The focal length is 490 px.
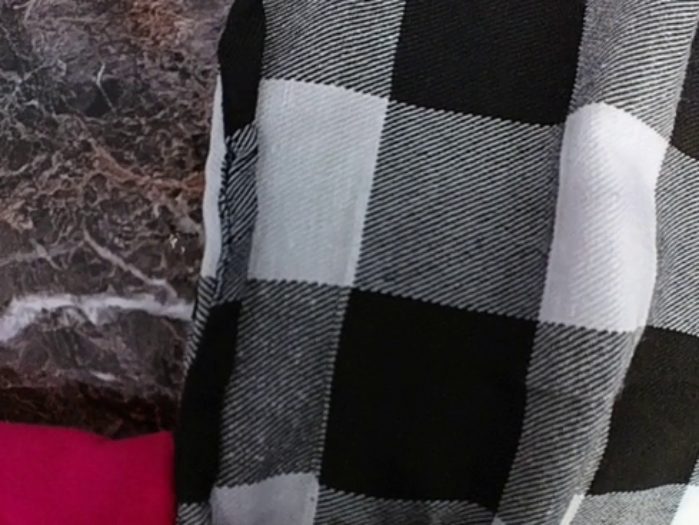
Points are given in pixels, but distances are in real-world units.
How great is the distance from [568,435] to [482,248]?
0.129 feet

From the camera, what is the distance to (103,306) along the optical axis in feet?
0.33

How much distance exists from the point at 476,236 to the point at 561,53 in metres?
0.04

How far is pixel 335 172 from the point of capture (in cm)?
9.2

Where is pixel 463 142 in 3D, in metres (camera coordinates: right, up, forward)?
(0.022, 0.024, 0.092)

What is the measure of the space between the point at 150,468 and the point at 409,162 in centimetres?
7.7

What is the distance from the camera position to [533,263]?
9.1cm

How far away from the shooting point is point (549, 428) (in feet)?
0.27

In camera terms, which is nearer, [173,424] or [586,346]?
[586,346]

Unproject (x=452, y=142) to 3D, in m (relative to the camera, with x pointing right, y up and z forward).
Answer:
(0.020, 0.024, 0.093)

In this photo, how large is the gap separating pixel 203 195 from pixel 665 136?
0.10 meters

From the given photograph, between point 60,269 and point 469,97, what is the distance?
0.10m

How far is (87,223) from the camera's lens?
0.325 ft

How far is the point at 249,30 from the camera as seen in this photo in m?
0.09

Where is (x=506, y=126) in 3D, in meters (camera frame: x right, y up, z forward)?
(0.031, 0.027, 0.092)

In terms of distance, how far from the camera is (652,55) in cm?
7.6

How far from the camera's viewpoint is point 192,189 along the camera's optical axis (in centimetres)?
10.1

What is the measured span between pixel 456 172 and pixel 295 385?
5.1cm

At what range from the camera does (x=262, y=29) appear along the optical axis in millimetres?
92
